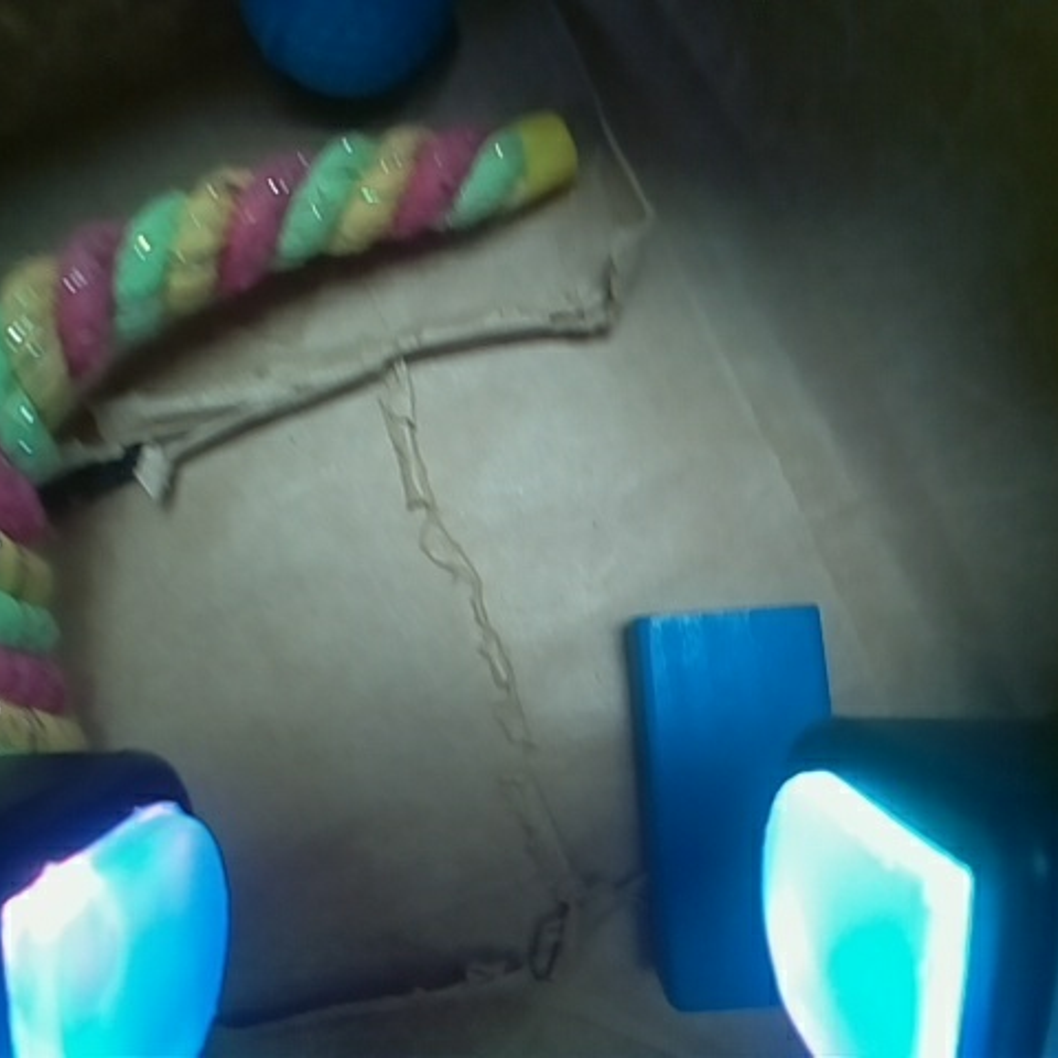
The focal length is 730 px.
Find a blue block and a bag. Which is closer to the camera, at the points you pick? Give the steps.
Blue block: pixel (726, 748), depth ≈ 11.3 cm
Bag: pixel (333, 640), depth ≈ 13.5 cm
Depths: 11.3 < 13.5
Answer: blue block
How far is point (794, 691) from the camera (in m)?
0.11
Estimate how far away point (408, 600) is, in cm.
13.5
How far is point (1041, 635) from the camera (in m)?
0.12
